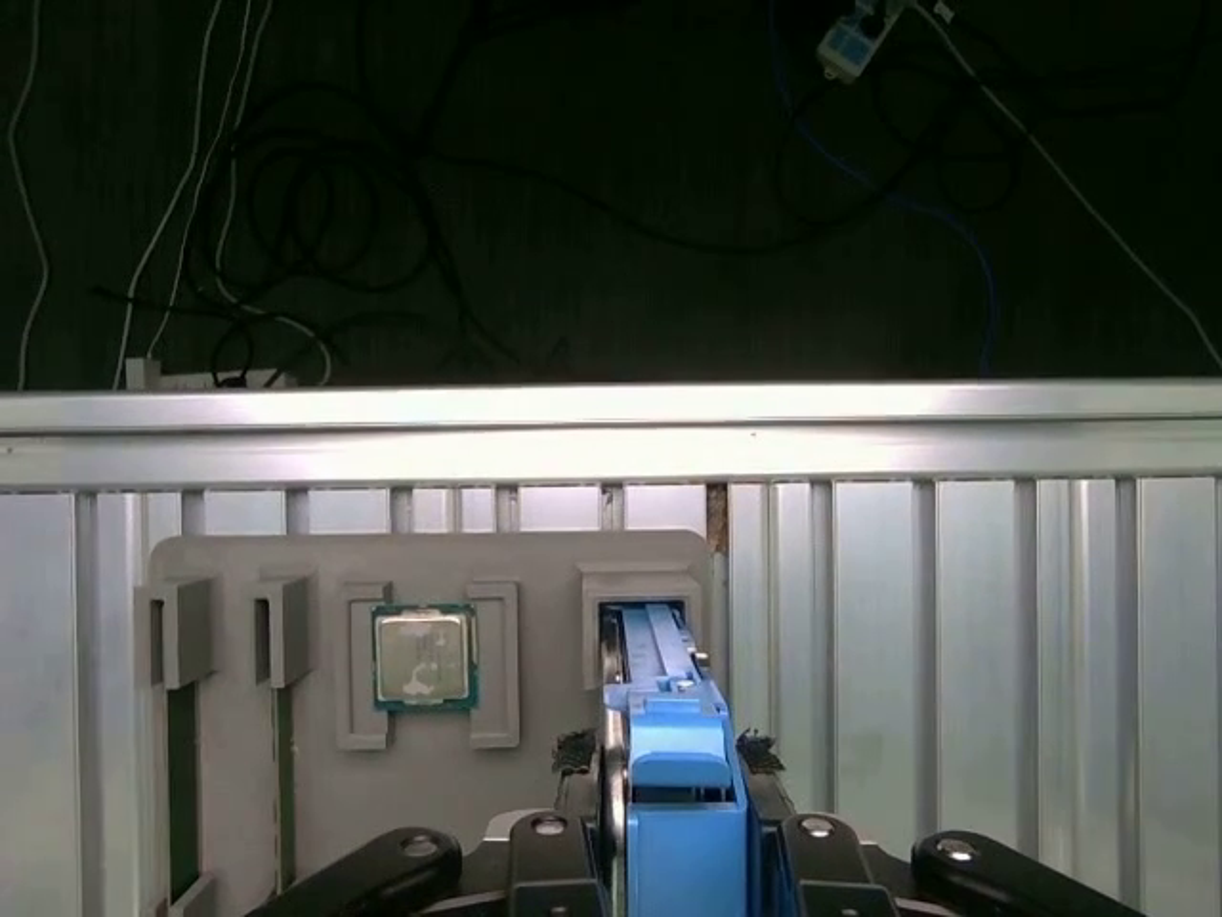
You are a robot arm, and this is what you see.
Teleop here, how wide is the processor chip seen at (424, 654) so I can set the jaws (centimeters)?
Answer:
My estimate is 3.6 cm.
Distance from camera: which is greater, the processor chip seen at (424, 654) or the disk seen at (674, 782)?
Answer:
Farther: the processor chip
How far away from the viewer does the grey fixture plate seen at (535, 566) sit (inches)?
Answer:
Depth: 11.0 in.
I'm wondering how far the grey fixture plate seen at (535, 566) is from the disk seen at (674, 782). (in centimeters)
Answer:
My estimate is 15.3 cm.
